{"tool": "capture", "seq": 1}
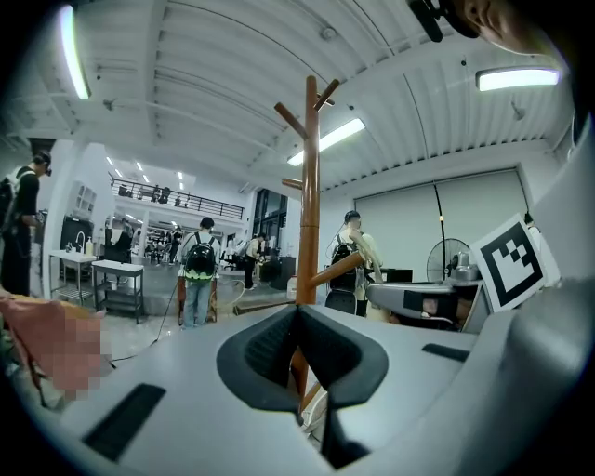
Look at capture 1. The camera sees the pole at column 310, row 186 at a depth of 0.3 metres.
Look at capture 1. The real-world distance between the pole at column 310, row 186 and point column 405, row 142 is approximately 3.2 metres.
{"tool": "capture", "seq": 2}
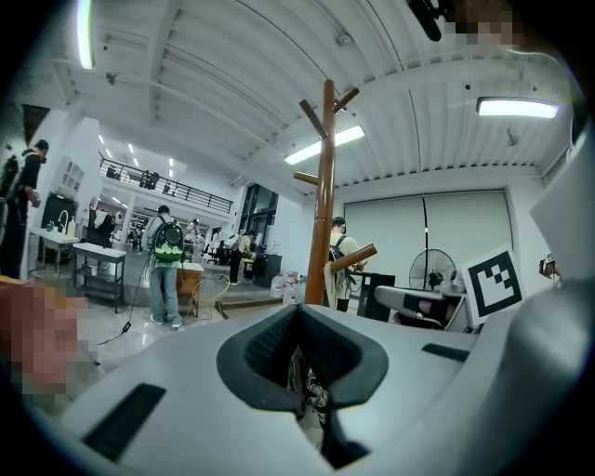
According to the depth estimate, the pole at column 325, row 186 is 0.3 metres from the camera.
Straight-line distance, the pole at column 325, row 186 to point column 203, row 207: 5.0 metres.
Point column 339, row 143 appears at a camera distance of 1.8 metres.
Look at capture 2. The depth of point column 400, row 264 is 2.8 metres.
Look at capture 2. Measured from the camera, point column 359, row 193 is 3.5 metres away.
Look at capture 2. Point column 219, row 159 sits 2.7 metres from the camera.
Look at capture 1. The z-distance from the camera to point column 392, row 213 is 3.0 metres.
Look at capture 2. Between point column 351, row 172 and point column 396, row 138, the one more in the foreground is point column 396, row 138.
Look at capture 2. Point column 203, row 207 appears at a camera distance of 4.1 metres.
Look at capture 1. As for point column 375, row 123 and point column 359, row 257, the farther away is point column 375, row 123.
